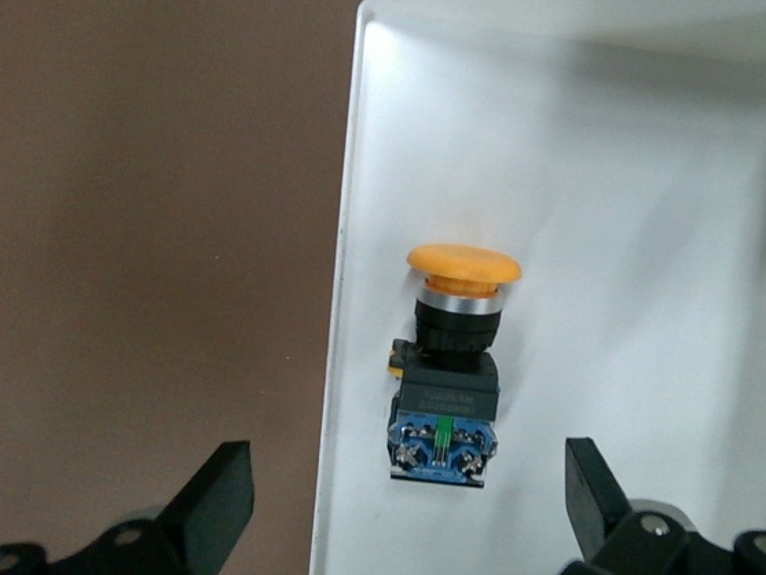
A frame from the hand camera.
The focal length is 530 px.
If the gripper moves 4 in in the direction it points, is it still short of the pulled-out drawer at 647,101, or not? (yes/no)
No
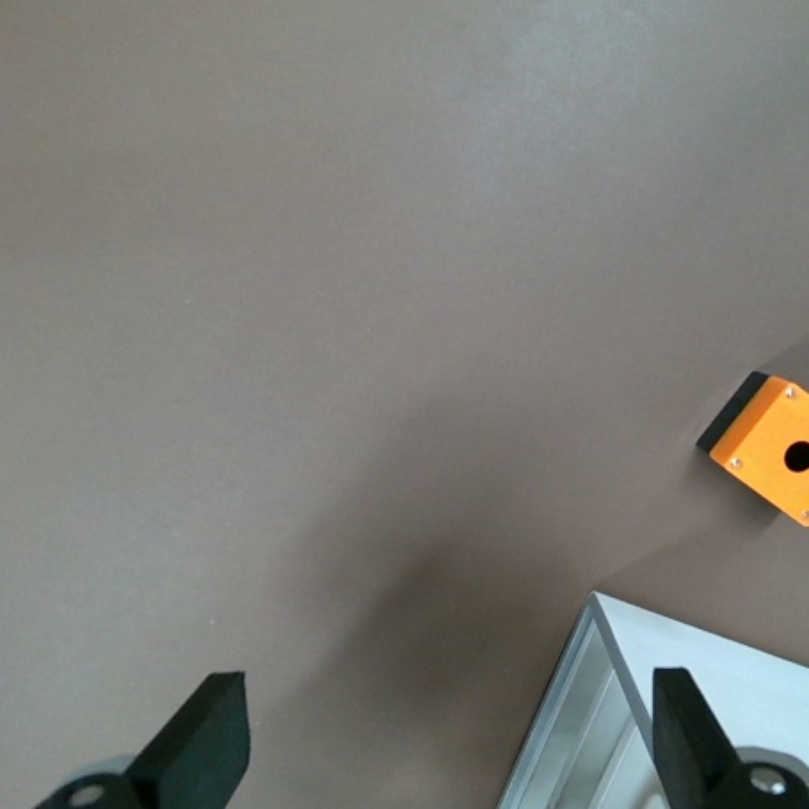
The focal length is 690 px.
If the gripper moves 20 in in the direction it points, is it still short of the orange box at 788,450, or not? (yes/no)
No
